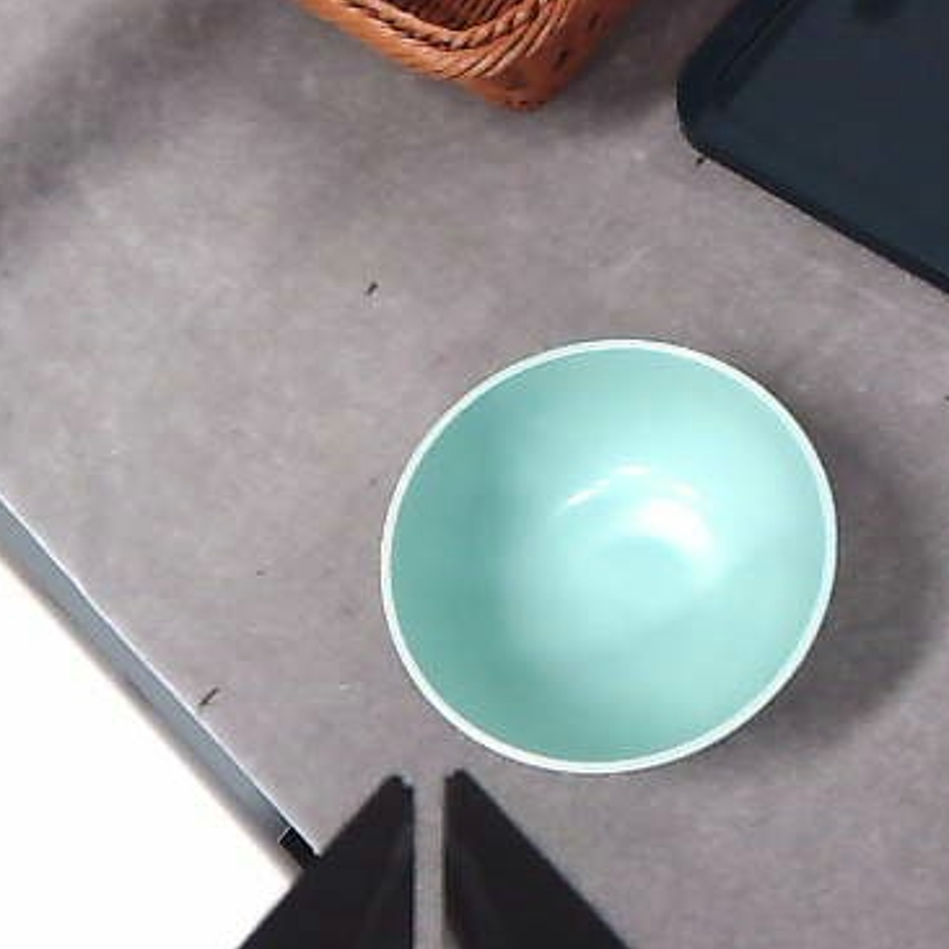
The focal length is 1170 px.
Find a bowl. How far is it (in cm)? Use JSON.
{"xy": [613, 535], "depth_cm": 36.4}
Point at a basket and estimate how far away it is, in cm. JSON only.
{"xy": [509, 29], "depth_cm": 36.7}
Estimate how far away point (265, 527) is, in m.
0.406
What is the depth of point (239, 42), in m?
0.492
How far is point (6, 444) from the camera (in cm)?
45.8
